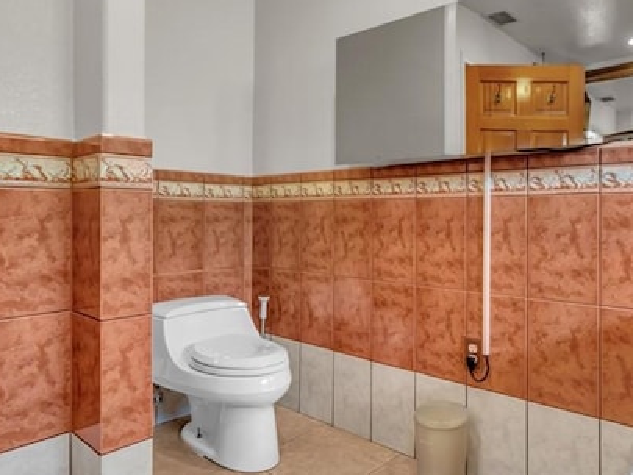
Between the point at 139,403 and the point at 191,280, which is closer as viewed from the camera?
the point at 139,403

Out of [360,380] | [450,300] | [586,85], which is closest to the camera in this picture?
[586,85]

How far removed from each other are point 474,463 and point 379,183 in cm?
123

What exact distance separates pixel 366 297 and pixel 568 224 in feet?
3.21

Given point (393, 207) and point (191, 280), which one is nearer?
point (393, 207)

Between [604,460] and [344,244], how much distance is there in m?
1.35

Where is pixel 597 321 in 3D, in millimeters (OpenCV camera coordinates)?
(937, 278, 1438)

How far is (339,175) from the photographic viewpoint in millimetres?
2293

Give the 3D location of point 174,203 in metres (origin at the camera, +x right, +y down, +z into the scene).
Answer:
(-0.70, -0.18, 2.49)

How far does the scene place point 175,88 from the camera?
250 centimetres

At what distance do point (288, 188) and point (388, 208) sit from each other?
0.70 metres

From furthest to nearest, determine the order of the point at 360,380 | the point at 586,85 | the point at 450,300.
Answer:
the point at 360,380, the point at 450,300, the point at 586,85

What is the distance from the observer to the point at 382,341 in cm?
212

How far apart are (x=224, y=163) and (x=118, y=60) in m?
1.27

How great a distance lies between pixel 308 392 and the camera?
8.18ft

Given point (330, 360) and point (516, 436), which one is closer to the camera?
point (516, 436)

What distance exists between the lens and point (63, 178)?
1.55 meters

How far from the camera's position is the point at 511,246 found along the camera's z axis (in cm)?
165

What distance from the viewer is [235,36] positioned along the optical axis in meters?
2.71

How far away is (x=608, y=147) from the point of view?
1406 millimetres

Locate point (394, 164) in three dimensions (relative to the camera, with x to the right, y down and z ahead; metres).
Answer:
(0.36, -0.33, 2.04)

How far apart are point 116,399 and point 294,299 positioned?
3.91 feet

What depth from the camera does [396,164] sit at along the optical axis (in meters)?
2.03
